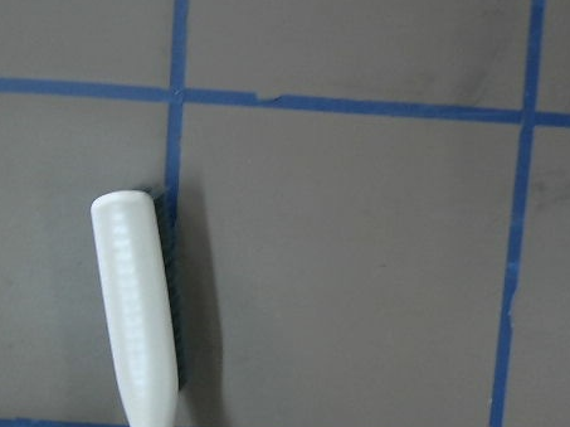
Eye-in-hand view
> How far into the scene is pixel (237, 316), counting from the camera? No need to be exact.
Maybe 41 centimeters.
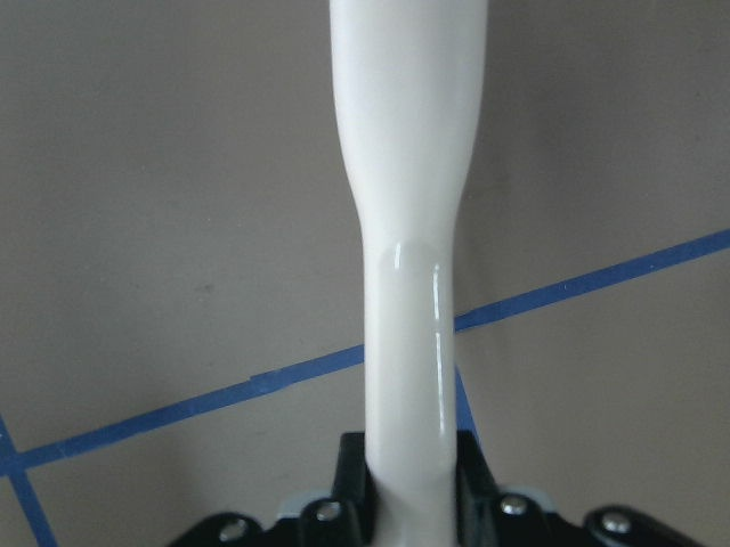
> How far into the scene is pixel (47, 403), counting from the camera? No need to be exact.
Maybe 28 centimeters.
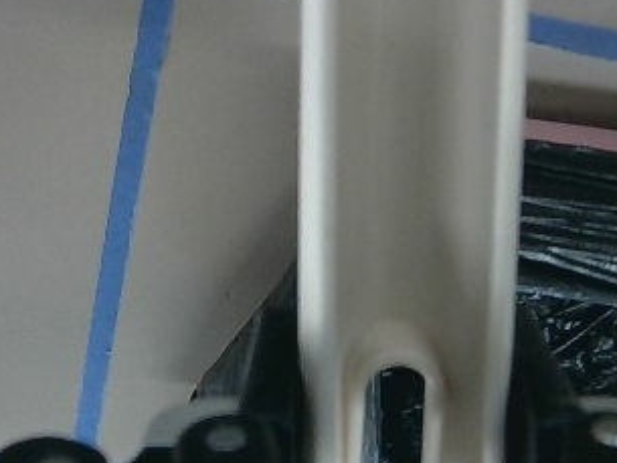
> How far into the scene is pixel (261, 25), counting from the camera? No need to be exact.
Maybe 31 centimeters.
